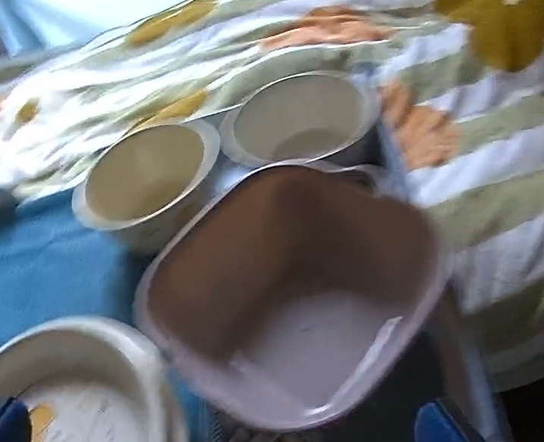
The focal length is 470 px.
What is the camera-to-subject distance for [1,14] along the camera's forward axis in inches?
54.16

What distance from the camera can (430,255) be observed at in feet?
0.811

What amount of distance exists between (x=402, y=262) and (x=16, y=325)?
0.318 m

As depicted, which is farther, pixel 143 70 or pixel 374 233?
pixel 143 70

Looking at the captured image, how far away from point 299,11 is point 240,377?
906 mm

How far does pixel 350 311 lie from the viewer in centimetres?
28.4

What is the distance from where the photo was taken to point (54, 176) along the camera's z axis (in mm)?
840

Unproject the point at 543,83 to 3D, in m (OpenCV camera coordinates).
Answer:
(0.451, -0.235, 0.651)

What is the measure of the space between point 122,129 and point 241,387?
0.736 m

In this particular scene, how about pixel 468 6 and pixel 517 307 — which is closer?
pixel 517 307

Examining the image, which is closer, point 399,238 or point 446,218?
point 399,238

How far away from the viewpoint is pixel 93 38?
1314mm

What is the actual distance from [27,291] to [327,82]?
1.054 feet

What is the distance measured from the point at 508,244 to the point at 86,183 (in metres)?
0.461

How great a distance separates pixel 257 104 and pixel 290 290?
0.528 ft

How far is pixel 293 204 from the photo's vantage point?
0.307m

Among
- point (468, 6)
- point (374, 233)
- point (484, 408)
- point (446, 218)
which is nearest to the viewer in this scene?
point (484, 408)

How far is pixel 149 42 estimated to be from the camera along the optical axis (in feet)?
3.527

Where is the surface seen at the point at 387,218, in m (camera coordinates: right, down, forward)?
(0.068, -0.002, 0.270)

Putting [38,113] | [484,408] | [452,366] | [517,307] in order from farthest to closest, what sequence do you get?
[38,113], [517,307], [452,366], [484,408]

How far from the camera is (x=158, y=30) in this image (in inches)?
42.92

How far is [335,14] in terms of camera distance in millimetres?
942

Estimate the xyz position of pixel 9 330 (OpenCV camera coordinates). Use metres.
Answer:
(-0.229, 0.092, 0.352)
